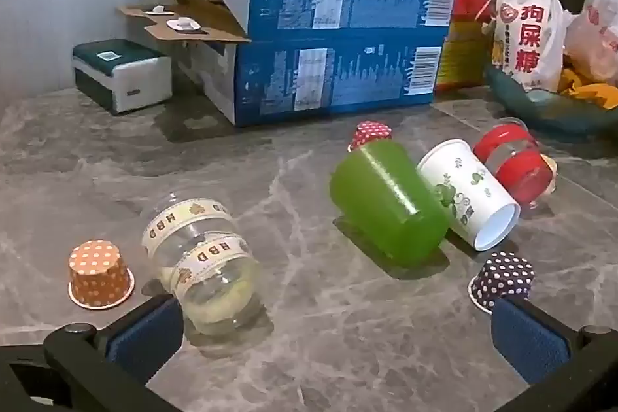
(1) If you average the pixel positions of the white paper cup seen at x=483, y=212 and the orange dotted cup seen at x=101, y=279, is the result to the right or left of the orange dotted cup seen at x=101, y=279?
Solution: right
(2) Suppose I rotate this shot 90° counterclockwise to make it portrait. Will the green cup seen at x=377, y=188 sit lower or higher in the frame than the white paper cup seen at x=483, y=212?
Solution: lower
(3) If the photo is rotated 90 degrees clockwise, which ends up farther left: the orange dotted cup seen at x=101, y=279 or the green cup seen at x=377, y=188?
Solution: the orange dotted cup
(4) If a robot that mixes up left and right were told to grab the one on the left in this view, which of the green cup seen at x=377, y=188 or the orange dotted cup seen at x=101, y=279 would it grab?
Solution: the green cup
